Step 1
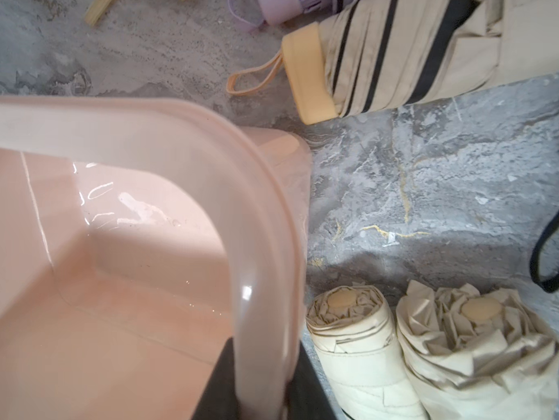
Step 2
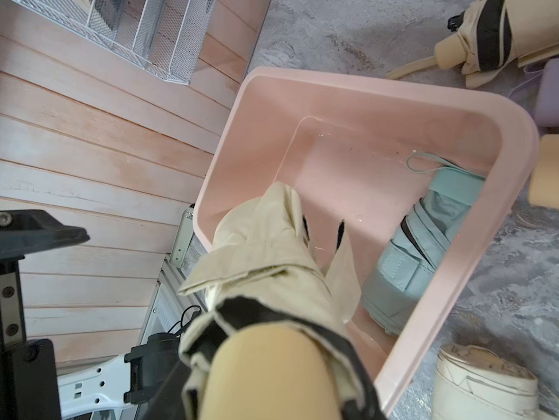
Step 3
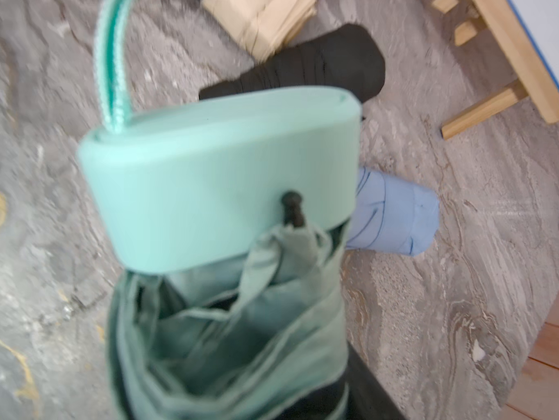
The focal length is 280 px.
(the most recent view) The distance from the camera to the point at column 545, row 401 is 341 mm.
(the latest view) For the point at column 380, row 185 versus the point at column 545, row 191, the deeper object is the point at column 545, row 191.
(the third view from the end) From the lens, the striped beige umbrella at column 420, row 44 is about 134 mm away.
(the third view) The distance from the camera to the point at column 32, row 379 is 165 mm.
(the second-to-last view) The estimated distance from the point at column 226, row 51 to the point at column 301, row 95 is 404 mm.
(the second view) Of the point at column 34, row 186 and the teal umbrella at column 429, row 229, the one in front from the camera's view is the teal umbrella at column 429, row 229.
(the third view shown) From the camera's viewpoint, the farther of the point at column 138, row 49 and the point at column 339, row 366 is the point at column 138, row 49.
